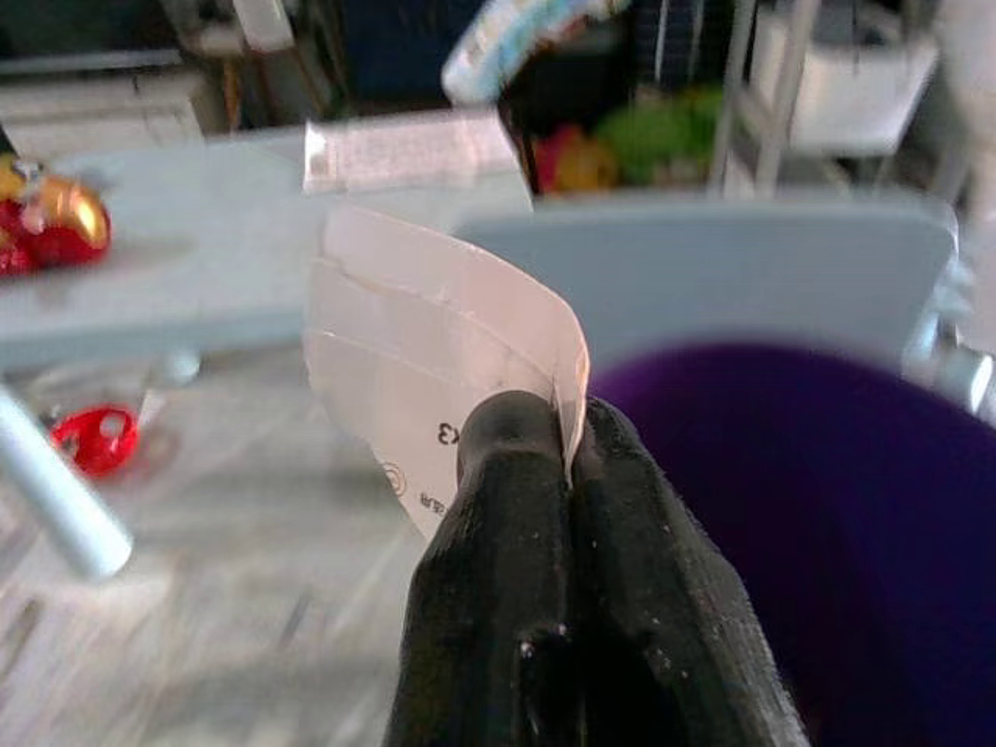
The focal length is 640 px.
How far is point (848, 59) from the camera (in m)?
1.10
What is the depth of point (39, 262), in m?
0.76
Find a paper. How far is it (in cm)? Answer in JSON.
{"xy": [413, 148], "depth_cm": 100.3}
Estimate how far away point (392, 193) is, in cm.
89.6
